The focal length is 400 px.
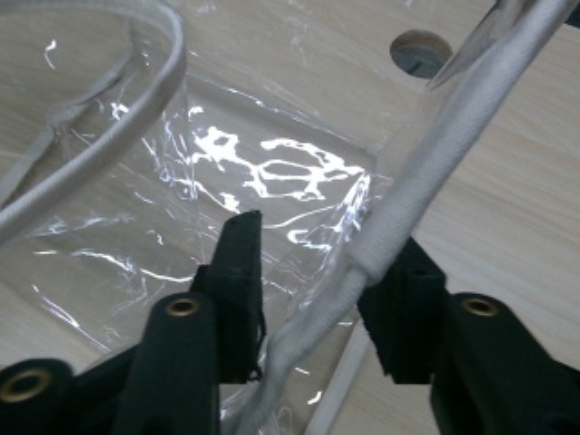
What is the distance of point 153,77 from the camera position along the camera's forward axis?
0.29m

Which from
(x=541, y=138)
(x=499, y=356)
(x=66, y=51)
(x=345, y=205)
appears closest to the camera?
(x=499, y=356)

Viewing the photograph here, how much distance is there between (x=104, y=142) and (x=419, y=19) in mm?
265

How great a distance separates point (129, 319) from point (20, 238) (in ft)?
0.29

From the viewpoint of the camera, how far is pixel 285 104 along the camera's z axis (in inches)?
11.33

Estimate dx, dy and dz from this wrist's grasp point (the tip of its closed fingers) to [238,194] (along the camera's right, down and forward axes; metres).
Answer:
(-0.039, -0.021, 0.148)

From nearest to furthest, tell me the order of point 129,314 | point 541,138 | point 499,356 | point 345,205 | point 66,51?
point 499,356
point 129,314
point 345,205
point 541,138
point 66,51

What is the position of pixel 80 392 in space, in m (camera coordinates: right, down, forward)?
(-0.033, 0.028, 0.061)

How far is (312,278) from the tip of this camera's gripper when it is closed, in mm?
132

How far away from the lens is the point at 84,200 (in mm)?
255

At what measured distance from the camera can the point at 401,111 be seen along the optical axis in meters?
0.29

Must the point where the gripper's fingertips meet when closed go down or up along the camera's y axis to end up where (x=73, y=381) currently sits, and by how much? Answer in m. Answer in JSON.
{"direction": "down", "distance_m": 0.019}

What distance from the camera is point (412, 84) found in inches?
11.78

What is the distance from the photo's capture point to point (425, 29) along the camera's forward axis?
32.0 centimetres

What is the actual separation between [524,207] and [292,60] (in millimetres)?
194

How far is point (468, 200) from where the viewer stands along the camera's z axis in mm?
264

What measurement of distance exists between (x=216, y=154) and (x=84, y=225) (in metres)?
0.10

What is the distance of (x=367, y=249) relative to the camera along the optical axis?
0.08 metres

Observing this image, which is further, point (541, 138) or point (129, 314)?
point (541, 138)

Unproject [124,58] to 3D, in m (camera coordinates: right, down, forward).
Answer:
(-0.130, -0.124, 0.302)

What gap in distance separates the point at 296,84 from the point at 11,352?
0.835 ft

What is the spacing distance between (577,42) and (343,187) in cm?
23.0

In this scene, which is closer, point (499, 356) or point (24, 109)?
point (499, 356)

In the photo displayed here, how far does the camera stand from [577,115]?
0.29m

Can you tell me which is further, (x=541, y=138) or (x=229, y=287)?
(x=541, y=138)

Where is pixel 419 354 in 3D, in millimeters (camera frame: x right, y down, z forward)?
(27, 28, 82)

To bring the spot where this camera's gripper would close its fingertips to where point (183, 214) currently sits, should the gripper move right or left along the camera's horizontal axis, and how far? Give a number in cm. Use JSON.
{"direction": "left", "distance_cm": 7.3}
